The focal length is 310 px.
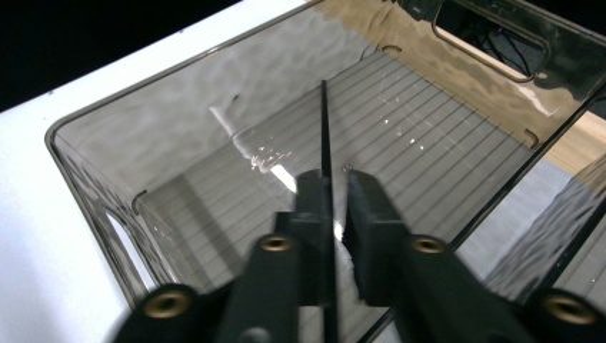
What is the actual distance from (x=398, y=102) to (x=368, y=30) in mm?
65

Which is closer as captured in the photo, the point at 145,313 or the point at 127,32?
the point at 145,313

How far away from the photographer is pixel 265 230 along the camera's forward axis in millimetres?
195

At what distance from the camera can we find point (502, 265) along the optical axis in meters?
0.18

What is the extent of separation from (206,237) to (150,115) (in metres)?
0.08

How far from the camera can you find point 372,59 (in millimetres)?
273

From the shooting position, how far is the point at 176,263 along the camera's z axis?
0.613 feet

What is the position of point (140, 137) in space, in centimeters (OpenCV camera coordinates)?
(-9.3, -1.9, 17.9)

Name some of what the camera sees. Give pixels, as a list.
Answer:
- black chopstick (325, 129)

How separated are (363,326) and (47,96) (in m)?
0.30

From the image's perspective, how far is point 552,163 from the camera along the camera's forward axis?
213 mm

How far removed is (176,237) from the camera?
7.67 inches

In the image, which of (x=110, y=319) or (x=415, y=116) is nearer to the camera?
(x=110, y=319)

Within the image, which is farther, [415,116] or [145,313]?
[415,116]

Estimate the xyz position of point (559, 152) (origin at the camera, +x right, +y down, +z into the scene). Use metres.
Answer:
(0.179, -0.013, 0.214)

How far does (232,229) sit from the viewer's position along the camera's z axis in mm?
196

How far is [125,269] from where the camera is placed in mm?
114

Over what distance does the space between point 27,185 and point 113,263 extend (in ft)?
0.55
